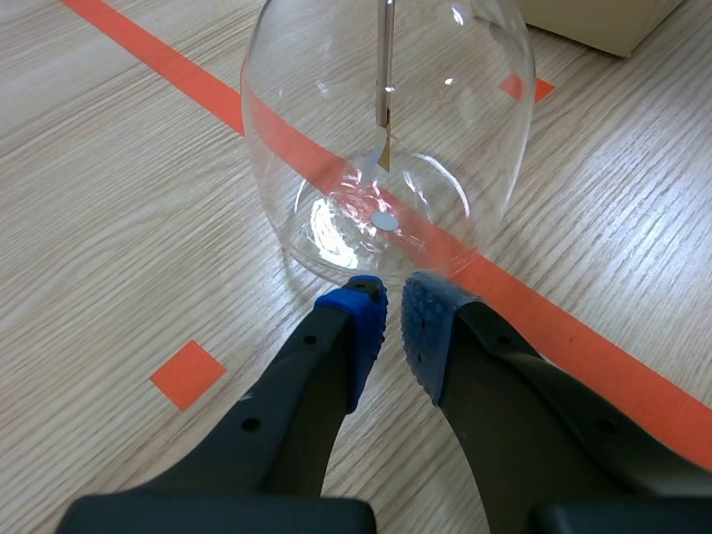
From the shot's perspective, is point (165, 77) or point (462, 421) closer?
point (462, 421)

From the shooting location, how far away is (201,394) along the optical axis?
6.01 inches

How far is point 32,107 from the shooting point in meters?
0.247

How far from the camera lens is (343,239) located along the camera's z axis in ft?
0.578

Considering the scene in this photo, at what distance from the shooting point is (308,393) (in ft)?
0.242

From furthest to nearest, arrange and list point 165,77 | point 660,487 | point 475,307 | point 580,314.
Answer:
point 165,77 → point 580,314 → point 475,307 → point 660,487

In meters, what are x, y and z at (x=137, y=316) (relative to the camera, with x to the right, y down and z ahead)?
(-0.087, 0.016, 0.171)

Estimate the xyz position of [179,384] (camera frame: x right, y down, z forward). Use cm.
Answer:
(-6.4, 3.9, 15.5)

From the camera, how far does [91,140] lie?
228mm

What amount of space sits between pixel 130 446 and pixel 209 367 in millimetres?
35

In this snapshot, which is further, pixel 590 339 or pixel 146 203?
pixel 146 203

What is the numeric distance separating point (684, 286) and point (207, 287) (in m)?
0.183

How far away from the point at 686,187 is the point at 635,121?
4.4cm

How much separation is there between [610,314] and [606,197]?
0.058 metres

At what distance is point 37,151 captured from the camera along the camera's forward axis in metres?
0.227

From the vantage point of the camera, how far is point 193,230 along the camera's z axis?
192 millimetres

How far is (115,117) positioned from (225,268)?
0.421 feet

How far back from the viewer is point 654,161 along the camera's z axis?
0.641 feet

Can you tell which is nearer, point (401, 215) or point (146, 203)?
point (401, 215)

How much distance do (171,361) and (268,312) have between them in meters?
0.039

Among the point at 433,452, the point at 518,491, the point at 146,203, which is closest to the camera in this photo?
the point at 518,491

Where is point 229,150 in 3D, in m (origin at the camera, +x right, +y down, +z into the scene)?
(-0.065, -0.062, 0.217)

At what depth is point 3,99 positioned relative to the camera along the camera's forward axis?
0.253 metres
